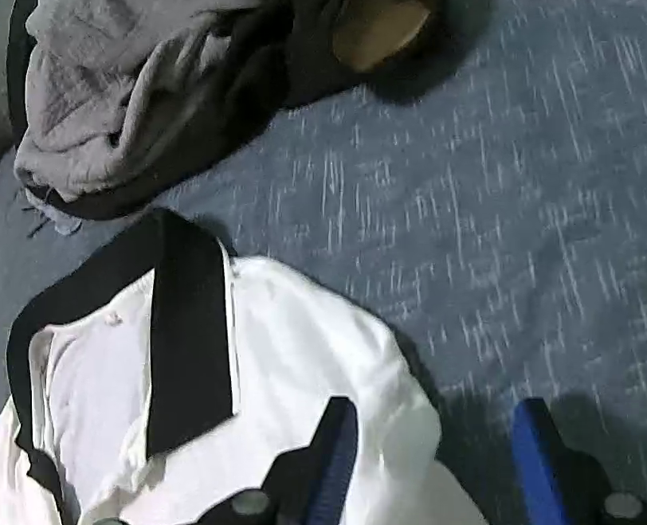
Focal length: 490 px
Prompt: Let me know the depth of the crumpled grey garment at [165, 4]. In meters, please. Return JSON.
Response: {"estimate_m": 0.289}

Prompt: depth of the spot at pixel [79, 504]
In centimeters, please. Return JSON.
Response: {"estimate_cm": 23.8}

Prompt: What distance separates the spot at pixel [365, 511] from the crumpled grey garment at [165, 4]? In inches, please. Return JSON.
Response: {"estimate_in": 12.5}

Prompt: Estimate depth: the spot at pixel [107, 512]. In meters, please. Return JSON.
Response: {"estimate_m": 0.206}

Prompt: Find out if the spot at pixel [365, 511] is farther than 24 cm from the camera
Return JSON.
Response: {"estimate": false}

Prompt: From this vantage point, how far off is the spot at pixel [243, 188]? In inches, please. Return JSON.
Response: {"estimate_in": 10.0}

